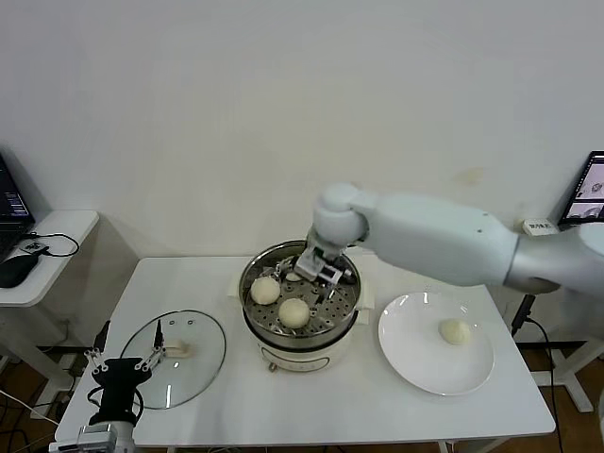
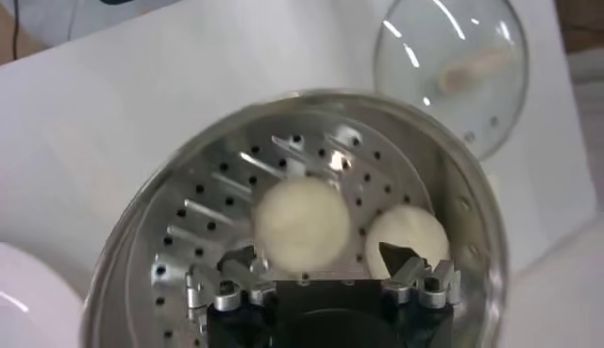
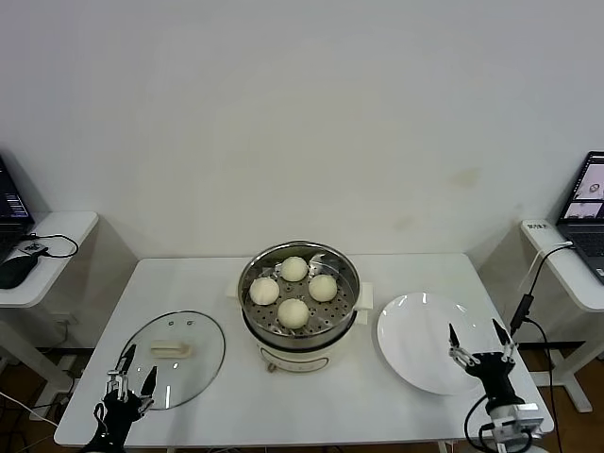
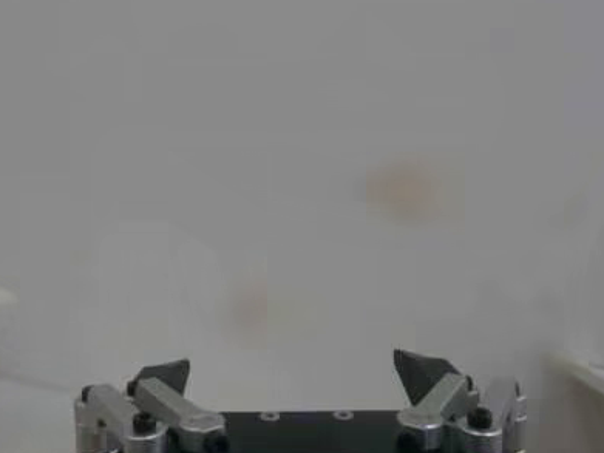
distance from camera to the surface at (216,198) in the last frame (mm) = 618
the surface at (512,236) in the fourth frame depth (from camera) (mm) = 646
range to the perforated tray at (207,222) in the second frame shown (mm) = 243
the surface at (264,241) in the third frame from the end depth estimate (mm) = 234
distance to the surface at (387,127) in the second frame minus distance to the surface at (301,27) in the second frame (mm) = -134
